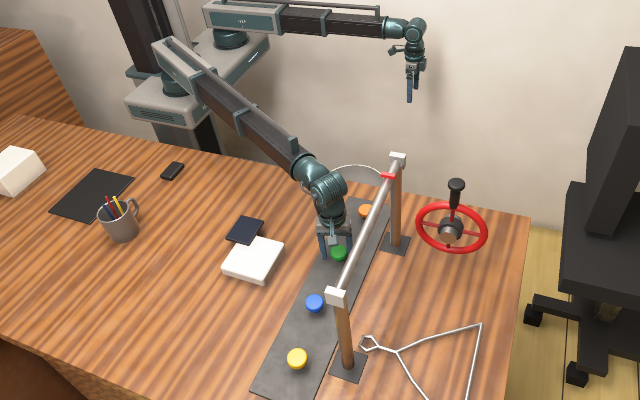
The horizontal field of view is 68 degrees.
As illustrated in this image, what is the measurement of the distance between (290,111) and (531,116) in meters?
1.096

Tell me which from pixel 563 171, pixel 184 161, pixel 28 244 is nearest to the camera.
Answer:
pixel 28 244

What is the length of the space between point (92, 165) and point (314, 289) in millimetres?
977

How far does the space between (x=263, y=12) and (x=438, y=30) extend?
0.651 m

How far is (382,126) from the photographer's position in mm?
2178

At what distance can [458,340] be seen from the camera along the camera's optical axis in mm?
1045

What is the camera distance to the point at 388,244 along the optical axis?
49.46 inches

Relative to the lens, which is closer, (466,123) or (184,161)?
(184,161)

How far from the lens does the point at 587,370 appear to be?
1.624 m

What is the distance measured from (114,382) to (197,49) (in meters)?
1.291

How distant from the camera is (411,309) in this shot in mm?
1113

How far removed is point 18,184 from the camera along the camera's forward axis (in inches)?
61.58

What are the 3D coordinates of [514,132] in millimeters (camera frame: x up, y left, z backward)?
(277, -797, -1934)

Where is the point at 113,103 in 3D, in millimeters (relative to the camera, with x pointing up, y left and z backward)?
(585, 1251, -2858)

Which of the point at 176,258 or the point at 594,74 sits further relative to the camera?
the point at 594,74

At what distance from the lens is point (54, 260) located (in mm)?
1346

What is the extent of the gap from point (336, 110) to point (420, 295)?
1.274 m

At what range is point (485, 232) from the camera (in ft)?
3.438

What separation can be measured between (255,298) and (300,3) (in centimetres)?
104.7

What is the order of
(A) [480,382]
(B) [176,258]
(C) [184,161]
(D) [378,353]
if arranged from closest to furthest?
(A) [480,382], (D) [378,353], (B) [176,258], (C) [184,161]

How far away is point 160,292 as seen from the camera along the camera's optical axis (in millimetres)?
1226

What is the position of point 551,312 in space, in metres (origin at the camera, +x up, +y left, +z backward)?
(-0.428, -0.880, -1.793)

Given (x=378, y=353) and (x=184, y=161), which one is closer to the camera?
(x=378, y=353)
